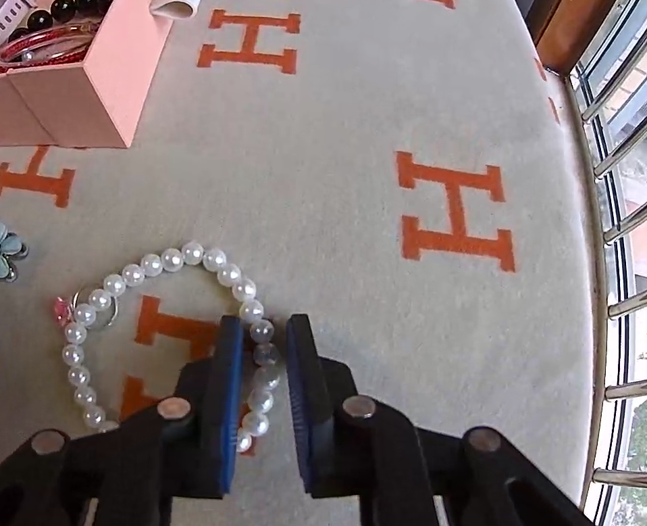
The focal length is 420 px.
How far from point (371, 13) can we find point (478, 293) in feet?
0.487

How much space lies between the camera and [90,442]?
0.067 meters

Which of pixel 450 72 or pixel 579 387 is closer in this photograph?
pixel 579 387

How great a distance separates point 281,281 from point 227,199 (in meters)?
0.037

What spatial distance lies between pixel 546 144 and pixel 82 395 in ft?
0.704

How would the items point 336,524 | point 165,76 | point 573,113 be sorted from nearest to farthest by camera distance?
point 336,524 → point 165,76 → point 573,113

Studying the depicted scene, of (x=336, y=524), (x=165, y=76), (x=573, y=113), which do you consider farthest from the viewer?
(x=573, y=113)

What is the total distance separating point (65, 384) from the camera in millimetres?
119

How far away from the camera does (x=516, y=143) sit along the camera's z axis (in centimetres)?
16.5

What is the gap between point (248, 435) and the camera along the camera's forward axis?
118 millimetres

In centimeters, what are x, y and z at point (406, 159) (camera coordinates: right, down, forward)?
(3.4, -4.0, 15.8)

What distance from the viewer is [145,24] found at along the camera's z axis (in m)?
0.142

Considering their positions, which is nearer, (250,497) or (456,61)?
(250,497)

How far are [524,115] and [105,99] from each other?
18.1cm

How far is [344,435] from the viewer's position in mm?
79

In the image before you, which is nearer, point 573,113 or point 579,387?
point 579,387

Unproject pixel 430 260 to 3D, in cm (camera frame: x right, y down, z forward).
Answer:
(3.8, 0.0, 14.5)

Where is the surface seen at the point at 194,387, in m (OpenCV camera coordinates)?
(-0.029, 0.029, 0.089)

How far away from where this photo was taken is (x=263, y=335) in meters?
0.128

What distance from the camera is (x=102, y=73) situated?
0.377ft

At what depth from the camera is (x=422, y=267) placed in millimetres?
144

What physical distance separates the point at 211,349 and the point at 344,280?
50 mm

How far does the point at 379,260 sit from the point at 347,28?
119 millimetres
